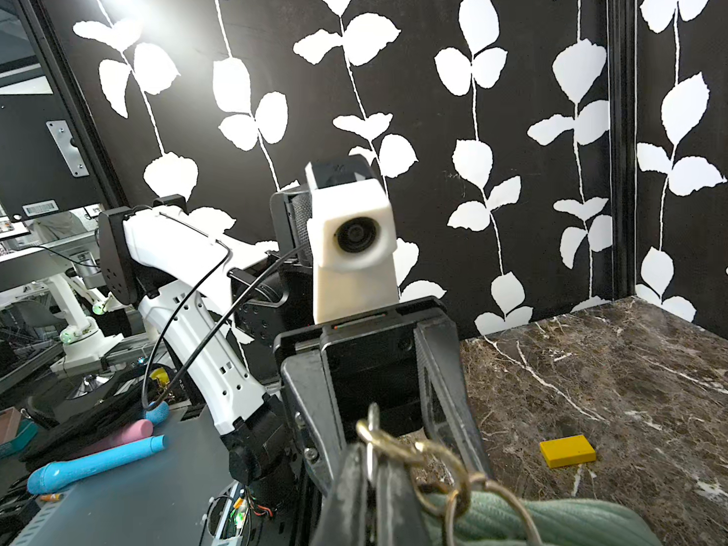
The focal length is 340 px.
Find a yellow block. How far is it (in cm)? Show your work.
Location: (567, 449)
Opposite edges: (543, 456), (593, 447)
Span in the image = sqrt((593 - 543)^2 + (456 - 447)^2) = 51 px
Actual span ≈ 6.4 cm
Distance = focal length * actual span / span in the image = 340 * 6.4 / 51 = 42.7 cm
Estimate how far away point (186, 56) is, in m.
0.607
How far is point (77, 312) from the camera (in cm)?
106.9
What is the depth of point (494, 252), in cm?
74.6
